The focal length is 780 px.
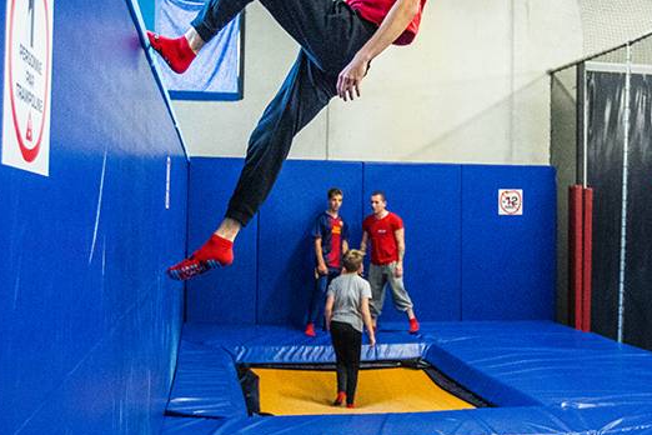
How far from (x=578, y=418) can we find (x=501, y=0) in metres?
5.91

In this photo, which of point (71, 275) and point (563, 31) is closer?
point (71, 275)

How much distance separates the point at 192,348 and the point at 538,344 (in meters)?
2.62

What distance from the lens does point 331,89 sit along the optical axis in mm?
2423

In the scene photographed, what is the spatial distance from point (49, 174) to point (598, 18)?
8724 mm

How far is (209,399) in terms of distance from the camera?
399 centimetres

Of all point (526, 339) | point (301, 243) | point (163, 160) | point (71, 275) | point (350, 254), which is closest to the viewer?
point (71, 275)

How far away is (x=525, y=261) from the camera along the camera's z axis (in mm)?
7705

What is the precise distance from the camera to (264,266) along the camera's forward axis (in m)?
7.41

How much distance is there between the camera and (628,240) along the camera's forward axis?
715cm

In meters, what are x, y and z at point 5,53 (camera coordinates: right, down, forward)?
(-0.29, -0.15, 0.73)

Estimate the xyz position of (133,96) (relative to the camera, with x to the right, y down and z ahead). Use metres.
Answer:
(-0.46, -0.29, 1.90)

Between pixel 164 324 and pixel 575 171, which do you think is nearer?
pixel 164 324

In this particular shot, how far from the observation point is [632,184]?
714 centimetres

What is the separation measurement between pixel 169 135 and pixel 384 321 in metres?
4.22

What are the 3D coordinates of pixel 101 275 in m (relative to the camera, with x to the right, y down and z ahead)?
(-0.39, 0.10, 1.42)

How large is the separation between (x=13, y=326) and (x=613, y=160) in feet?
23.5

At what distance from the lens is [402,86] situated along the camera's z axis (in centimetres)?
827

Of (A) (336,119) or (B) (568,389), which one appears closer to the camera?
(B) (568,389)

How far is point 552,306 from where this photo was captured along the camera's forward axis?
7697 millimetres

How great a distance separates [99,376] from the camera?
4.72 ft

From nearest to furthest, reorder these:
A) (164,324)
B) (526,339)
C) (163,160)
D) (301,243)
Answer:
(163,160)
(164,324)
(526,339)
(301,243)

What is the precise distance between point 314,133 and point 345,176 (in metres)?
0.83
